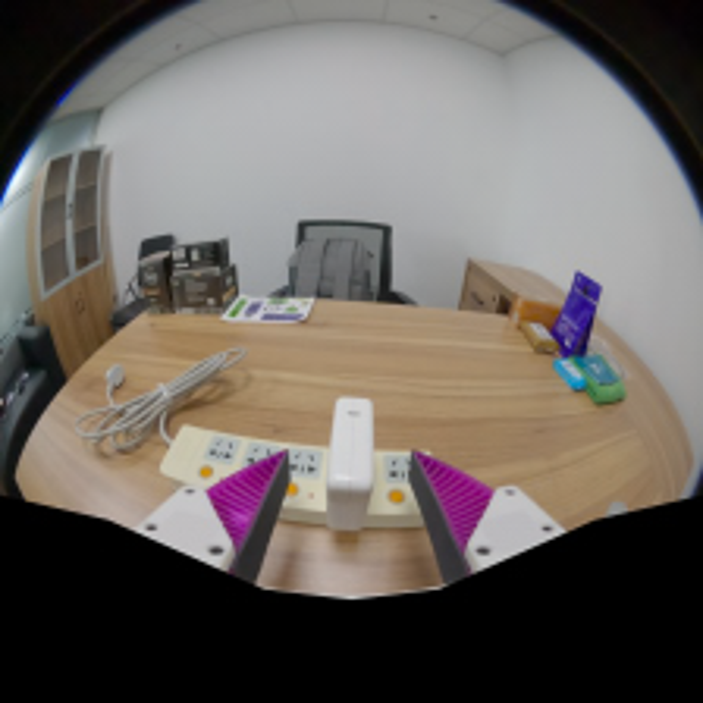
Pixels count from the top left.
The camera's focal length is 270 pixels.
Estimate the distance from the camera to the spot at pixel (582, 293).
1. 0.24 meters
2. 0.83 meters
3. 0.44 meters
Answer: 3.
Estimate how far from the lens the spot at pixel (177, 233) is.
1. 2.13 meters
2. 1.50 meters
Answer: 2.
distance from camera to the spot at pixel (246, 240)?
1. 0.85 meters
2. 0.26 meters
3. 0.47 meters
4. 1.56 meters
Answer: 4.
